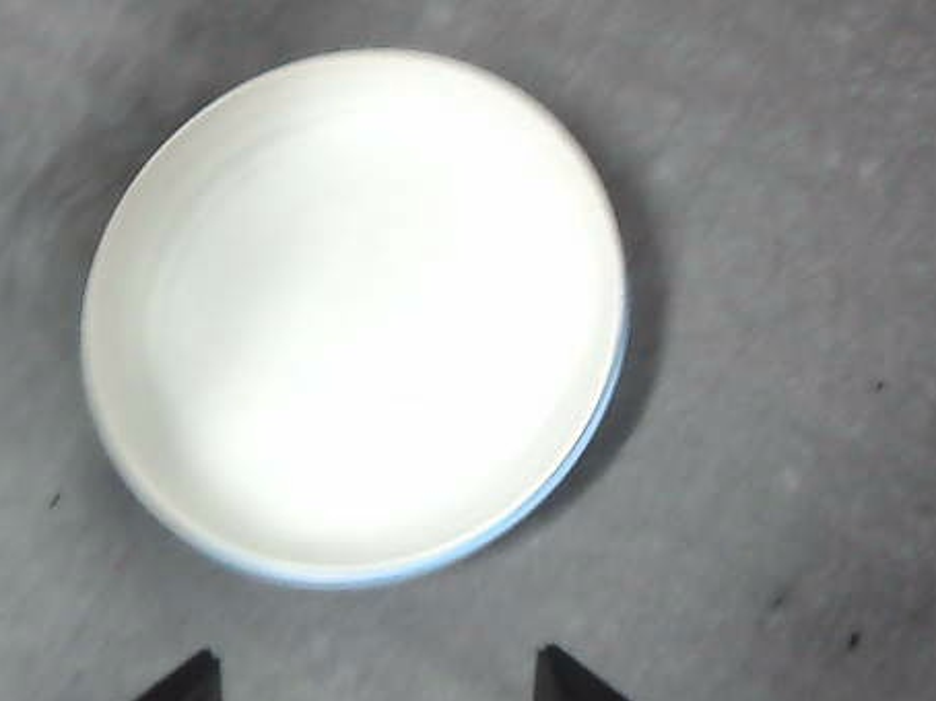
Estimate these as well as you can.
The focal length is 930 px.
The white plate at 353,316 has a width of 8.3 inches.
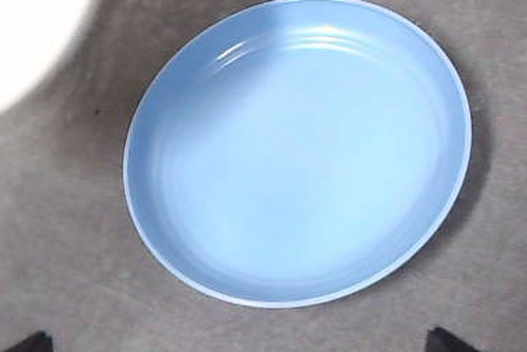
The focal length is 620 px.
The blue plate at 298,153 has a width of 7.7 inches.
